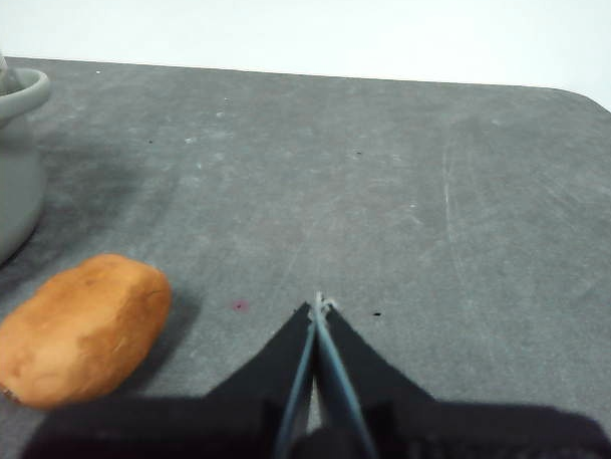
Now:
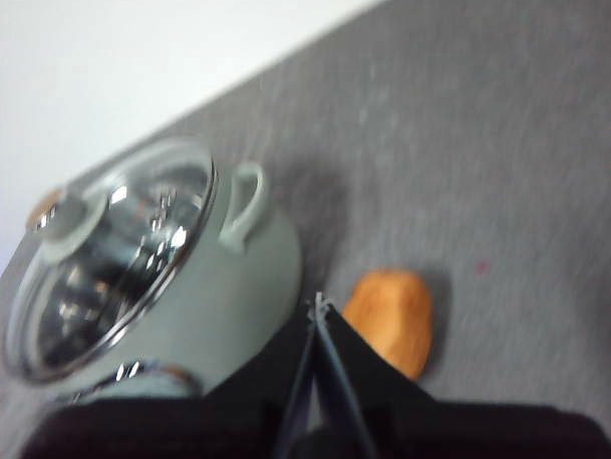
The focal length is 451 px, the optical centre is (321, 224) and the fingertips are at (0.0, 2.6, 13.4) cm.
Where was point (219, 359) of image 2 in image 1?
out of view
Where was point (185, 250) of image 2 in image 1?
out of view
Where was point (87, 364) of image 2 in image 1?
out of view
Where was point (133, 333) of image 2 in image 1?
out of view
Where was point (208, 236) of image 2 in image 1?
out of view
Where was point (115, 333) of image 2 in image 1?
out of view
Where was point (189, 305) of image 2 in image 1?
out of view
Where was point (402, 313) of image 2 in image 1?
[130, 301]
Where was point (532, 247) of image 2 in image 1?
[295, 303]
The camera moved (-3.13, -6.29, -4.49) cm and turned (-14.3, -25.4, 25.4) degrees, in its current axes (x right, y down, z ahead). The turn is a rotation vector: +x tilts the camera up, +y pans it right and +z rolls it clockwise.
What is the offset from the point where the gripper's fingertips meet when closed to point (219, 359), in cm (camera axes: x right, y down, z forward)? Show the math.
Same point in image 1: out of view, so can't triangulate
Depth by eye ≈ 33.8 cm
Right of the camera = (x - centre x) * depth / focal length = (219 - 321) * 33.8 / 451 = -7.6 cm
Down from the camera = (y - centre y) * depth / focal length = (359 - 224) * 33.8 / 451 = 10.1 cm
Offset = (right, down, depth) - fingertips = (-7.6, 10.1, 33.8) - (0.0, 2.6, 13.4) = (-7.6, 7.5, 20.4) cm
Would the fingertips close on that exact spot? no
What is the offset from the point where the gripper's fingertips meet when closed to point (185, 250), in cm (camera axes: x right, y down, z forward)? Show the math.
Same point in image 1: out of view, so can't triangulate
Depth by eye ≈ 31.2 cm
Right of the camera = (x - centre x) * depth / focal length = (185 - 321) * 31.2 / 451 = -9.4 cm
Down from the camera = (y - centre y) * depth / focal length = (250 - 224) * 31.2 / 451 = 1.8 cm
Offset = (right, down, depth) - fingertips = (-9.4, 1.8, 31.2) - (0.0, 2.6, 13.4) = (-9.4, -0.8, 17.8) cm
Would the fingertips close on that exact spot? no
